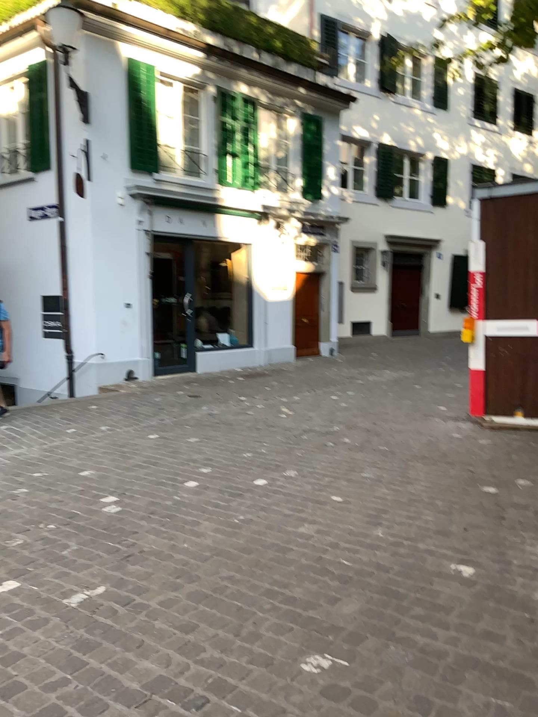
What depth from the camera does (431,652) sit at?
221 centimetres

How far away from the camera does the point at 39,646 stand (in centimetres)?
229

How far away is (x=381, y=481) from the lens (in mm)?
4266

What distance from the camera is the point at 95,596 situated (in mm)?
2676

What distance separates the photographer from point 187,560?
3057 mm

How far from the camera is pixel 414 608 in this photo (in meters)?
2.52

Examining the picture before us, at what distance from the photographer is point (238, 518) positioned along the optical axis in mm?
3650

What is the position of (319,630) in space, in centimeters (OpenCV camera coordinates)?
(20, 111, 237)

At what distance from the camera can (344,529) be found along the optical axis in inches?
135

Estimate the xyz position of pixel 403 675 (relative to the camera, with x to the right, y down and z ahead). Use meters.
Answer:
(0.47, 1.13, 2.09)

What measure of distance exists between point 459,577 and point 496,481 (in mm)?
1625

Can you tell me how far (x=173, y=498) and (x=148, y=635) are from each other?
173 centimetres

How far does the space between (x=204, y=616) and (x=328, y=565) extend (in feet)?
2.39

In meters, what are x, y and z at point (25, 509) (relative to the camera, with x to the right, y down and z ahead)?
(-1.60, 1.05, 3.93)

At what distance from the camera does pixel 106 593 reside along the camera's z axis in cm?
270
